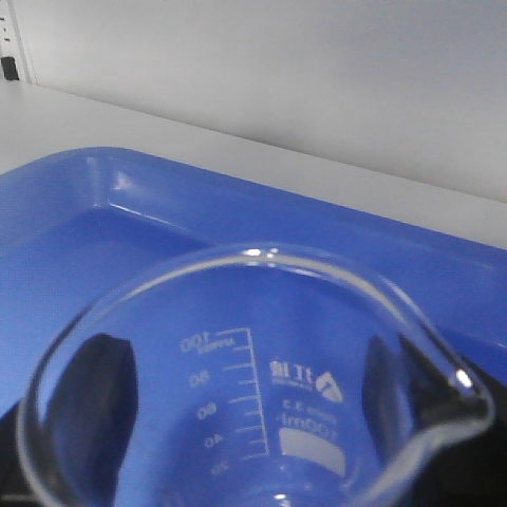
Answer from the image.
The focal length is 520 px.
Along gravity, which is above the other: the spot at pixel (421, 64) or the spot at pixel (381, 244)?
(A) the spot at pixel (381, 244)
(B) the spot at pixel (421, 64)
B
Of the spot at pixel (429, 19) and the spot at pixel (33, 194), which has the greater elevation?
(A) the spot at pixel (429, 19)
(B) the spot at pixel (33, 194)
A
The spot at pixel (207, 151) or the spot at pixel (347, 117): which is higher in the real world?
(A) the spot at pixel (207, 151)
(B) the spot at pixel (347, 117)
B
